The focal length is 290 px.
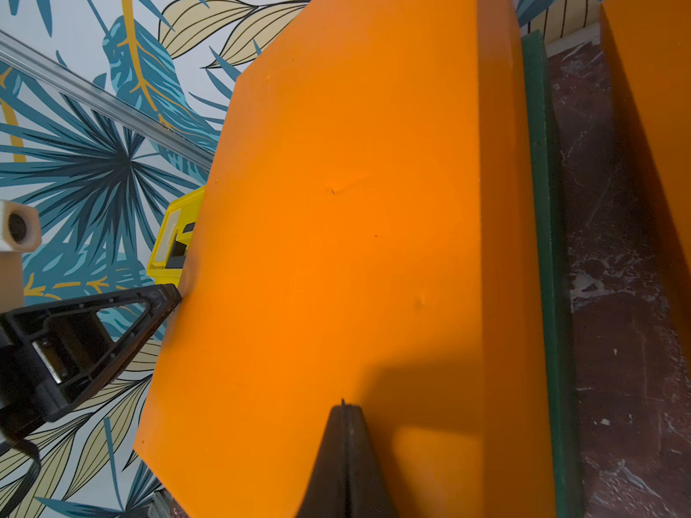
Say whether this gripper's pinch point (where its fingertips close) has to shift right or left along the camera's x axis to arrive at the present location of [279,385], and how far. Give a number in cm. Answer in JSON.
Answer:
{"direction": "left", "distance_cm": 2.9}

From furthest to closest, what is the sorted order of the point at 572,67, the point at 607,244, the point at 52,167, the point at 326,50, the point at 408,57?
the point at 52,167
the point at 572,67
the point at 607,244
the point at 326,50
the point at 408,57

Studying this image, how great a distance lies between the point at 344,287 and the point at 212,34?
50.3 centimetres

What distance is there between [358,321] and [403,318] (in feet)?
0.06

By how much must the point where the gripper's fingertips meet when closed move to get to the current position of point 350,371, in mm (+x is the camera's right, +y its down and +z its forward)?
(2, -12, 10)

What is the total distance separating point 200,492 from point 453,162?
18.4 cm

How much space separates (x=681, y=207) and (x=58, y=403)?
360 mm

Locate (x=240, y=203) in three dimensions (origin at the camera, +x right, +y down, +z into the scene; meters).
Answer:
(-0.077, -0.038, 0.213)

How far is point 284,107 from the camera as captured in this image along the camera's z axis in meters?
0.21

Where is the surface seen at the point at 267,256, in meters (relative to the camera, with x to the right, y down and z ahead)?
(-0.044, -0.001, 0.166)

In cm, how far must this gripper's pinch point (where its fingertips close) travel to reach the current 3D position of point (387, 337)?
2.8

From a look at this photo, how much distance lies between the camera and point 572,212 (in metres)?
0.28

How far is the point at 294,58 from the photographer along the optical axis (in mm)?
224

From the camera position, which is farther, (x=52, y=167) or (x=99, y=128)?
(x=99, y=128)

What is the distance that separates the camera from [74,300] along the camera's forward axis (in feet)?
0.61

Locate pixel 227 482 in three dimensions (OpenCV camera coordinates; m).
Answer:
(-0.054, 0.095, 0.134)

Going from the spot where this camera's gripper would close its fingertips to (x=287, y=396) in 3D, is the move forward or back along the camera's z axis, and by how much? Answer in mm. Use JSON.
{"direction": "forward", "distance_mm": 28}

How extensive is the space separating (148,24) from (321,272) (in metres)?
0.55

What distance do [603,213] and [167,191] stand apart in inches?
31.66

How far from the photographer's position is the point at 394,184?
0.12 m

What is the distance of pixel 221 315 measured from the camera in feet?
0.60

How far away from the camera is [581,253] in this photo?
0.27 meters

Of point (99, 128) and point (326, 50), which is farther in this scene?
point (99, 128)

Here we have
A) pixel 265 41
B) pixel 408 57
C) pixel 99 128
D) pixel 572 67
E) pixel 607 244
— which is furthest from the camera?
pixel 99 128

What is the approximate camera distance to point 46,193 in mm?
547

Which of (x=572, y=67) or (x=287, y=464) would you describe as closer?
(x=287, y=464)

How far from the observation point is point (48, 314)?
179 mm
